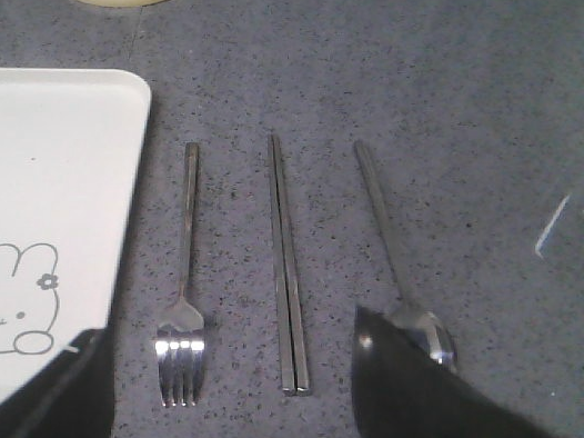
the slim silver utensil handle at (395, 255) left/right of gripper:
Right
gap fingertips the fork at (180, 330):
17 centimeters
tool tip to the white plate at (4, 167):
31 centimeters
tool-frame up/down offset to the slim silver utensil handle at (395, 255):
6 centimeters down
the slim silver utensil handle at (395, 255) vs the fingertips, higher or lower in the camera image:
Higher
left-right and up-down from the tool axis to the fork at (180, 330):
3 centimeters left / 9 centimeters down
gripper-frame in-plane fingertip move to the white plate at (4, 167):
15 centimeters left / 3 centimeters down
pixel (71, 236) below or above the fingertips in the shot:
Above
